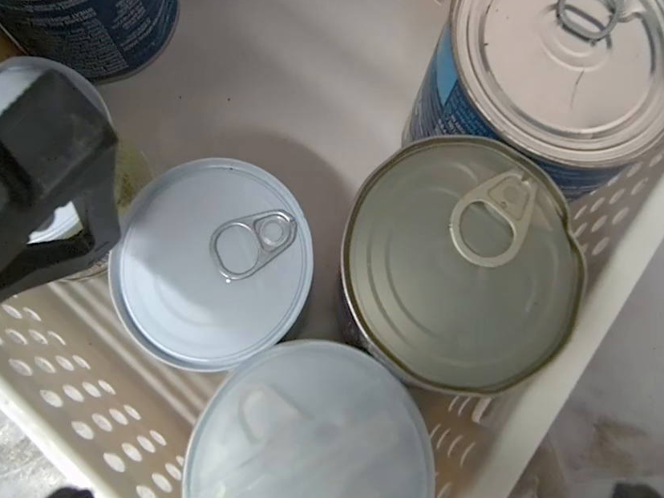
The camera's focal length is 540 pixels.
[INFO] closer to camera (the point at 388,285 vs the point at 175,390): The point at 388,285
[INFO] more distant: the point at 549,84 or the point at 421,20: The point at 421,20
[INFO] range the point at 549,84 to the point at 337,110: 13.0 centimeters
